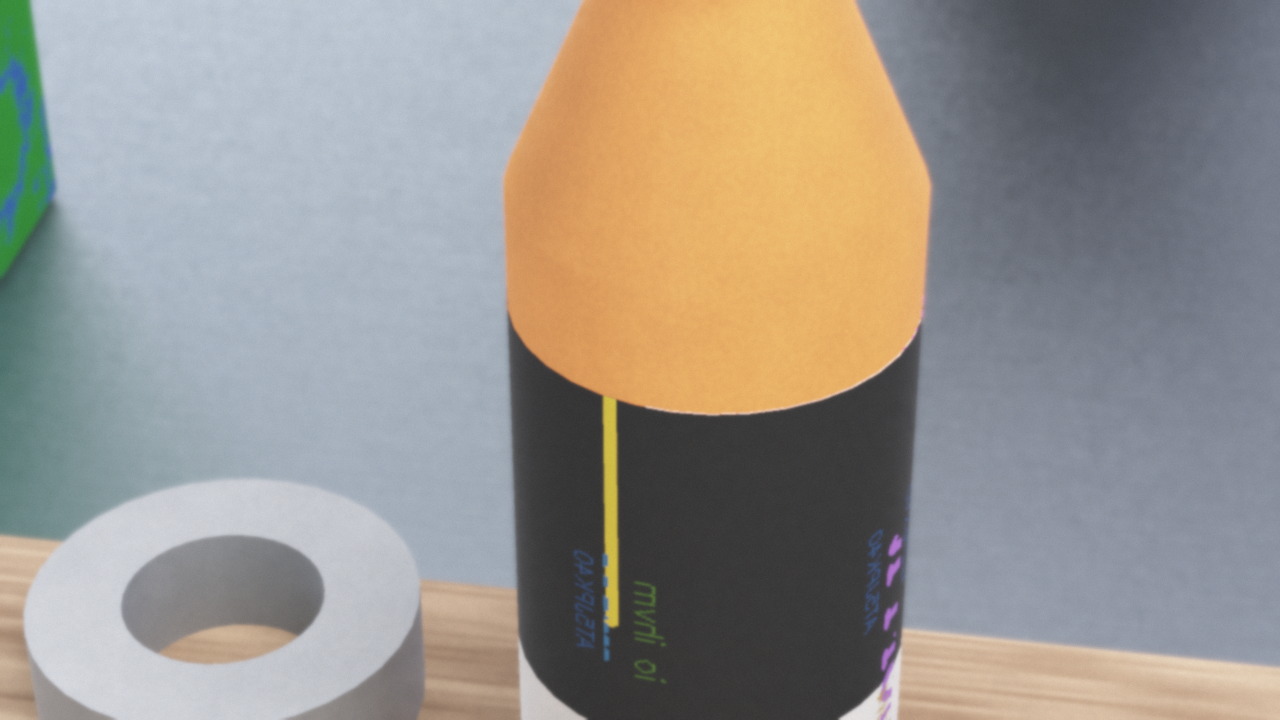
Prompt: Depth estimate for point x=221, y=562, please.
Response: ~46.8cm

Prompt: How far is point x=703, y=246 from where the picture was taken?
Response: ~34.1cm

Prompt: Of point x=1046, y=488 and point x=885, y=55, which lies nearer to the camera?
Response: point x=1046, y=488

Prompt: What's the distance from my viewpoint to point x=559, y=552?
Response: ~37.6cm

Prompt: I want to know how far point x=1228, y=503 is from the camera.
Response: ~186.2cm

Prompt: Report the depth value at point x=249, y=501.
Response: ~47.2cm

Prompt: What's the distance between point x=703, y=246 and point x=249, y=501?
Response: ~15.4cm

